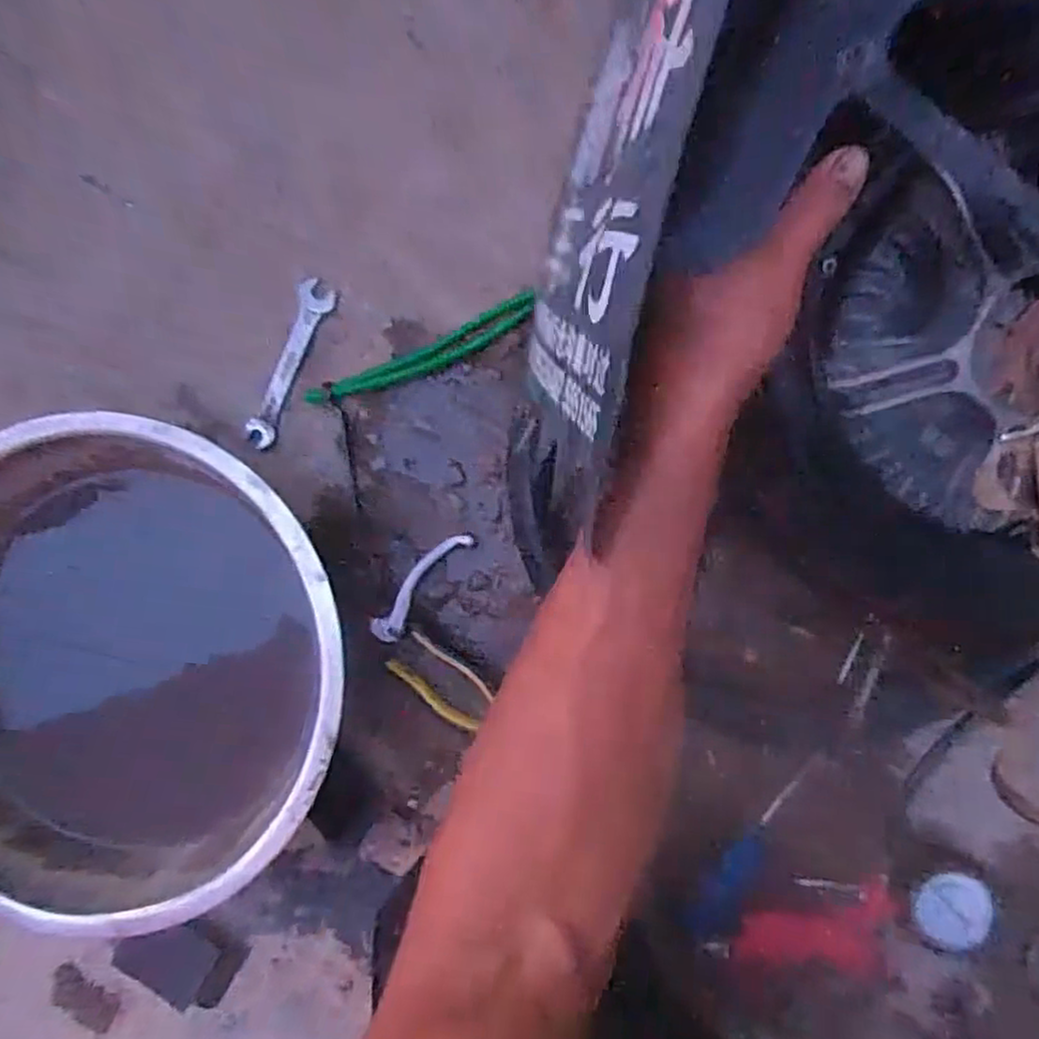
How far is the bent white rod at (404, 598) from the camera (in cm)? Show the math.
Edge pixels: (462, 533), (377, 639)
Physical size across the line of sight ≈ 11.4 cm
Apparent size = √((462 - 377)² + (639 - 533)²) = 136 px
Focal length ≈ 710 px
Distance from the camera = focal length × physical size / apparent size = 710 × 11.4 / 136 = 59.5 cm
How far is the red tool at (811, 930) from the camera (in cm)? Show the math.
Edge pixels: (726, 955), (897, 907)
Physical size across the line of sight ≈ 13.8 cm
Apparent size = √((897 - 726)² + (955 - 907)²) = 178 px
Distance from the camera = focal length × physical size / apparent size = 710 × 13.8 / 178 = 55.0 cm
